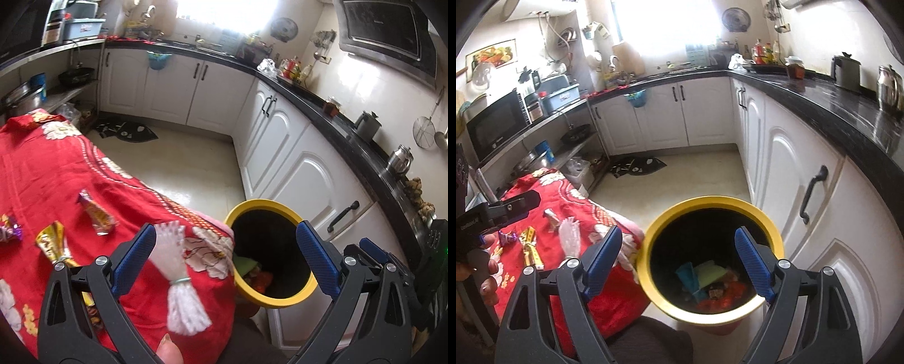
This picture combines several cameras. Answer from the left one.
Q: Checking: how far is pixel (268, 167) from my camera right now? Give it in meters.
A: 0.833m from the camera.
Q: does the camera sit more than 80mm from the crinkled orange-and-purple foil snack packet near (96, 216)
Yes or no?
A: yes
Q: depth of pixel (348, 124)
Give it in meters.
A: Pixel (348, 124) sits about 0.851m away.
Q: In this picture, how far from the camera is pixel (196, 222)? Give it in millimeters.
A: Around 263mm.
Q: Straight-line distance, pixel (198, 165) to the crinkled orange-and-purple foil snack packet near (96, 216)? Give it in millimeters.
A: 1085mm or so.
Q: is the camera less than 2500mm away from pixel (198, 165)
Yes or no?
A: yes
